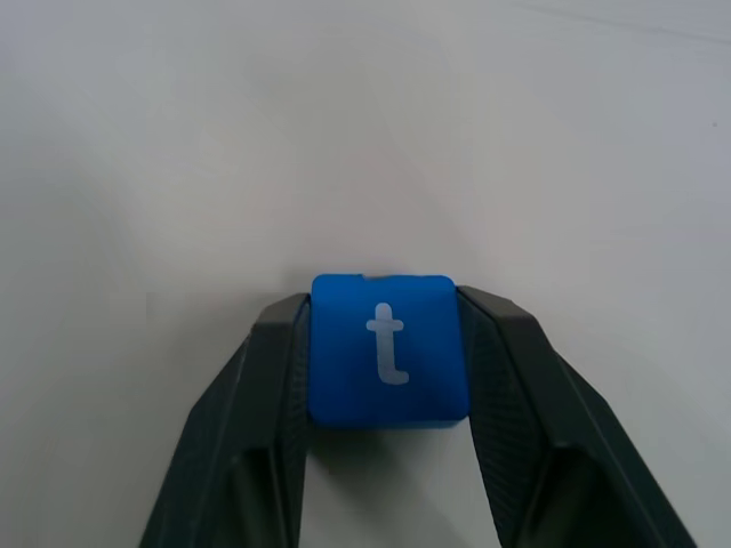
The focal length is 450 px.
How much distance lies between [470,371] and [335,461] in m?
0.035

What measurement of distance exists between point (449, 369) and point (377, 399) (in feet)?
0.051

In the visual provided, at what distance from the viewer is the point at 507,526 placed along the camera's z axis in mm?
69

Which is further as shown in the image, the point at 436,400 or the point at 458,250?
the point at 458,250

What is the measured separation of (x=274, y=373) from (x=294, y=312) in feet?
0.065

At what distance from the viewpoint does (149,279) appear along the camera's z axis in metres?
0.107

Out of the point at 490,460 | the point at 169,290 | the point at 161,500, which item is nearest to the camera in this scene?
the point at 161,500

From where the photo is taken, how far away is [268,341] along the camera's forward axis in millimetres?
72

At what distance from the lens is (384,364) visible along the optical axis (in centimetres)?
8.9

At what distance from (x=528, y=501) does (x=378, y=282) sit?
51mm

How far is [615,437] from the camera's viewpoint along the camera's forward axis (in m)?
0.060

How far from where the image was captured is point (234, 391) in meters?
0.064

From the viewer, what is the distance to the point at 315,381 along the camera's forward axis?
87 mm

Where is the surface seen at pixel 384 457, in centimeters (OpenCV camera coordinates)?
(0.6, 4.0, 9.7)

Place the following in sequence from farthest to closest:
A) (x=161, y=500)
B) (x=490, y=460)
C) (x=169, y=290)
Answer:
(x=169, y=290) > (x=490, y=460) > (x=161, y=500)

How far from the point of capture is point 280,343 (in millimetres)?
72

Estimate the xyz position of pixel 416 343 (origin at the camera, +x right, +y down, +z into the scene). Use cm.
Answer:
(1.2, 1.4, 9.2)

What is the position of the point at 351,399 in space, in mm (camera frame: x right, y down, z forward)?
(-1, 24, 86)

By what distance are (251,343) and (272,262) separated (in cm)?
4.4

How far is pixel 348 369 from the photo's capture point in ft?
0.291

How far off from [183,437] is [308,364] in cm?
3.1

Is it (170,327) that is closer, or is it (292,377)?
(292,377)

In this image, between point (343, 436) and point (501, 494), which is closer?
point (501, 494)
